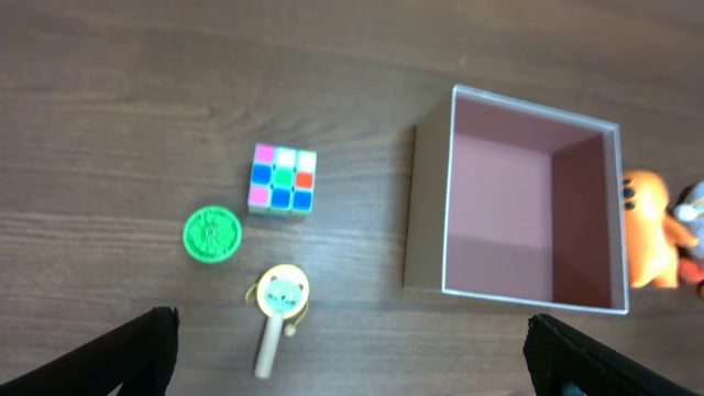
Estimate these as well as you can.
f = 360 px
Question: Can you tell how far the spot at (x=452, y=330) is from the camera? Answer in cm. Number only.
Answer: 38.3

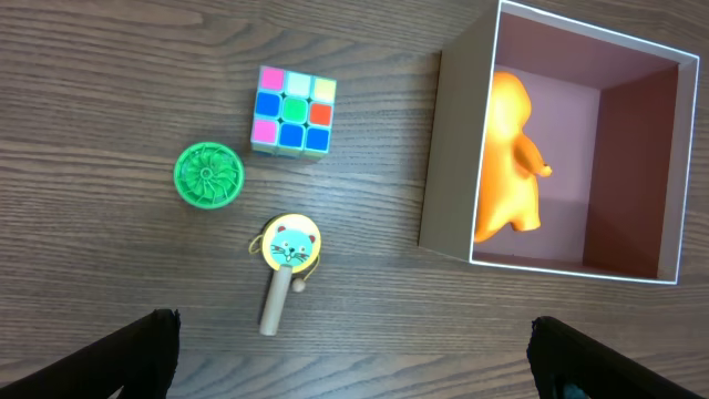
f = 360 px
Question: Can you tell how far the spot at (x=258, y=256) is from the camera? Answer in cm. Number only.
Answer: 30.5

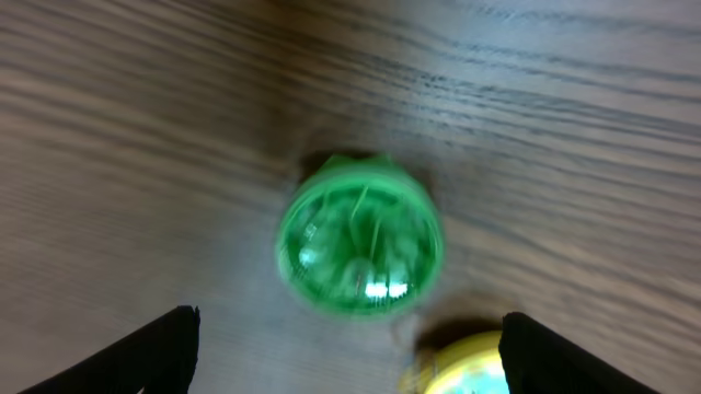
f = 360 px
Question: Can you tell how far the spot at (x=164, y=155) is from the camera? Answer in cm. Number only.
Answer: 12.5

